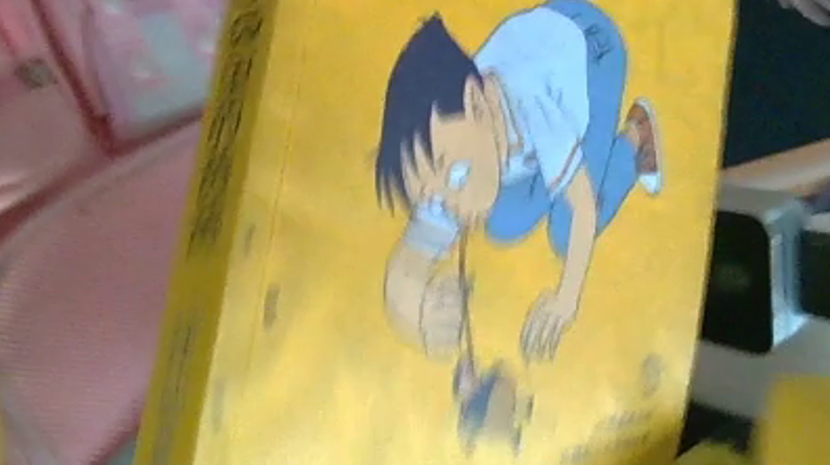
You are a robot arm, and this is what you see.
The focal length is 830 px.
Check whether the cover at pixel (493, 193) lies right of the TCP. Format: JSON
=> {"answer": true}
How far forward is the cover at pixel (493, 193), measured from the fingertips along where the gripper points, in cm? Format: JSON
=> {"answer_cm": 6.5}
